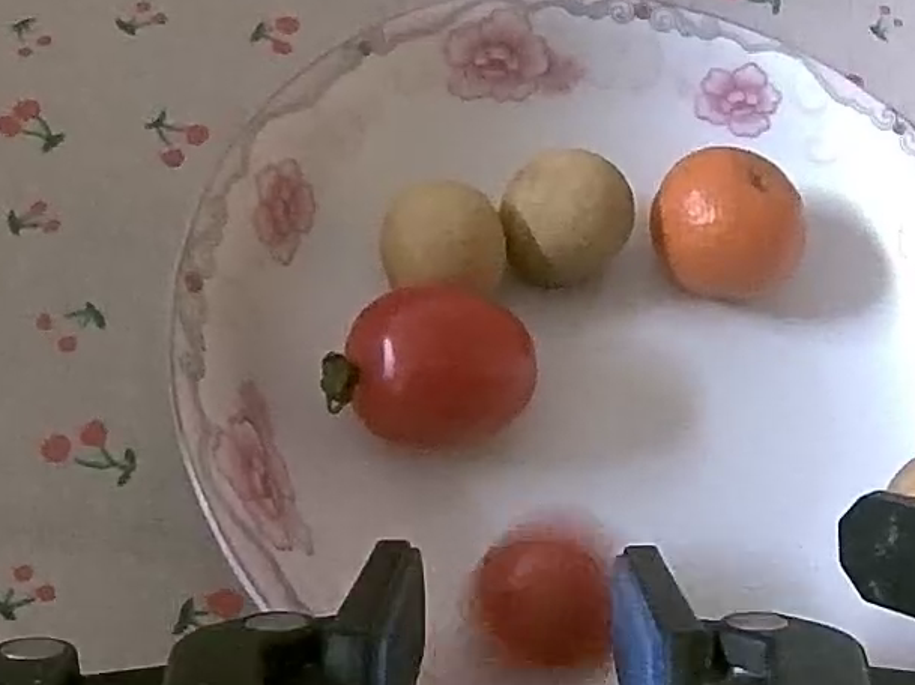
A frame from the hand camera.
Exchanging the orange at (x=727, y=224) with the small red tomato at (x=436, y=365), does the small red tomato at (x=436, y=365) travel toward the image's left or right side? right
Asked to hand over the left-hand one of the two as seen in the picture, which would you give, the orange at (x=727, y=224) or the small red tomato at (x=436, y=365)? the small red tomato
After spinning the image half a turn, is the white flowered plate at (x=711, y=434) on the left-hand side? yes
